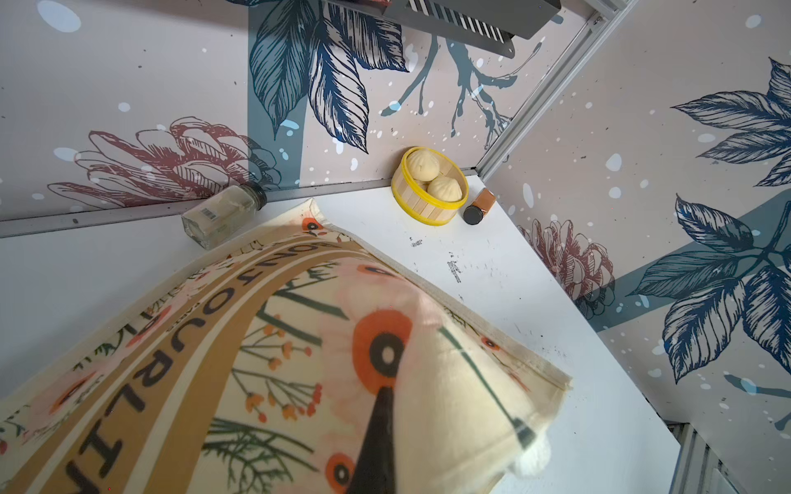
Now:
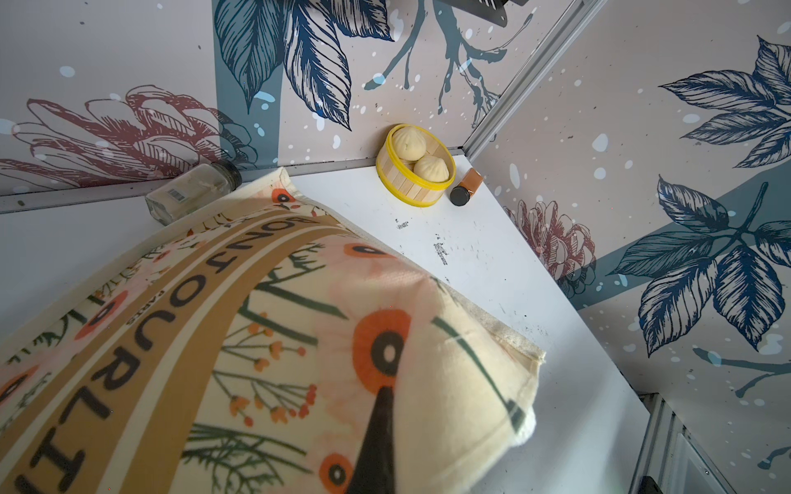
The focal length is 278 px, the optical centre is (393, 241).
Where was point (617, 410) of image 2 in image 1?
[643, 440]
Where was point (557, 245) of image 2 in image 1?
[574, 264]
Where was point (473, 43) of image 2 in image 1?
[484, 71]
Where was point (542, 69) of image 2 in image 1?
[553, 93]
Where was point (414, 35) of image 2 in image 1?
[427, 65]
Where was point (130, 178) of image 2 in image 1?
[168, 198]
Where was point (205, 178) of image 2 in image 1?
[234, 199]
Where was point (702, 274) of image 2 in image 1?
[729, 296]
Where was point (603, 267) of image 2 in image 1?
[623, 287]
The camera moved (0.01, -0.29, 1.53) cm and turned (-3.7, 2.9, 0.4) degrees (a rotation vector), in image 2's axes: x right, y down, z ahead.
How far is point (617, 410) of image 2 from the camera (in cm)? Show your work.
Match in image 1: (643, 440)
Lens distortion: small, but non-square pixels can throw off triangulation
Estimated depth ≈ 55.6 cm
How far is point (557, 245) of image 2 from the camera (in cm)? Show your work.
Match in image 1: (574, 264)
Lens distortion: small
With the camera's turn undone = (574, 264) rotated by (3.7, -2.9, -0.4) degrees = (554, 244)
Disparity in x = 554 - 557 = -3 px, too small to triangulate
Estimated depth ≈ 73.2 cm
